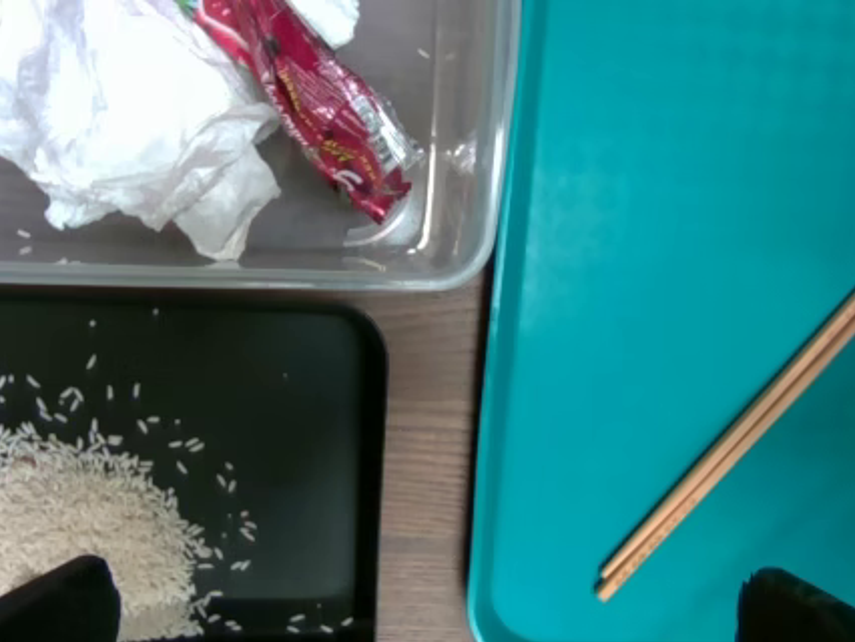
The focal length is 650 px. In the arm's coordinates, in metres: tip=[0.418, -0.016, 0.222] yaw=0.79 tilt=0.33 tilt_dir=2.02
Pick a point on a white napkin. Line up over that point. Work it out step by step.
White napkin: at (109, 111)
Going straight down, the gripper lands at: (375, 366)
Error right in the image ≈ -0.100 m
Error up in the image ≈ 0.104 m
Image right, in the arm's axes = (cos(yaw), sin(yaw)) = (cos(0.79), sin(0.79)) = (0.704, 0.710)
Image up, in the arm's axes = (-sin(yaw), cos(yaw)) = (-0.710, 0.704)
Move = error right × image right + error up × image up = -0.100 × (0.704, 0.710) + 0.104 × (-0.710, 0.704) = (-0.144, 0.002) m
New position = tip + move = (0.418, -0.016) + (-0.144, 0.002) = (0.274, -0.014) m
Length of the move = √((-0.144)² + 0.002²) = 0.144 m
Lined up to begin with (within 0.02 m)? 0.144 ≥ 0.02, so no
